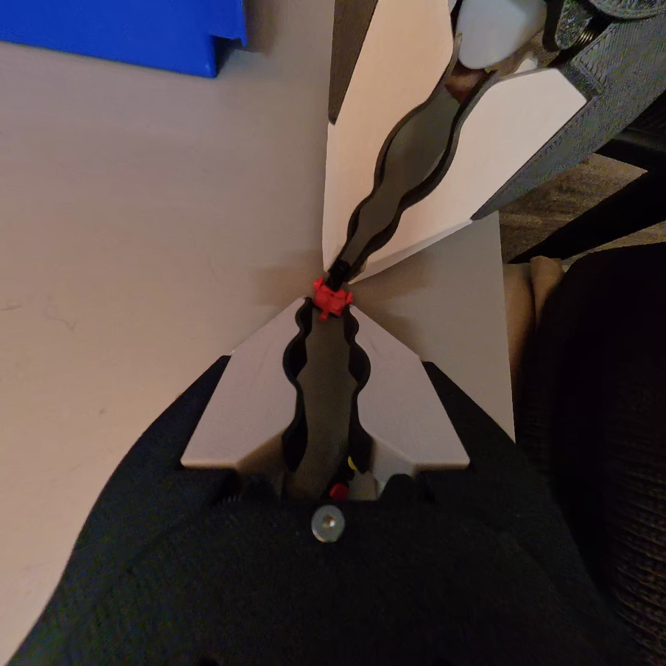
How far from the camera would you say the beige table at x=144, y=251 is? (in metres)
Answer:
About 0.140 metres.
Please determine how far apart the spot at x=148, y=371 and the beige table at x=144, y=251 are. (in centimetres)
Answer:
About 6.0 centimetres.
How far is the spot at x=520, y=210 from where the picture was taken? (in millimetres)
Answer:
About 1075 millimetres.
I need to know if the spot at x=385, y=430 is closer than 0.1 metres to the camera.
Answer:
Yes.
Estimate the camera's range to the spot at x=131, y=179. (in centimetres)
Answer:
About 14.2 centimetres.
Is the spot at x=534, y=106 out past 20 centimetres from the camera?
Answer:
No.
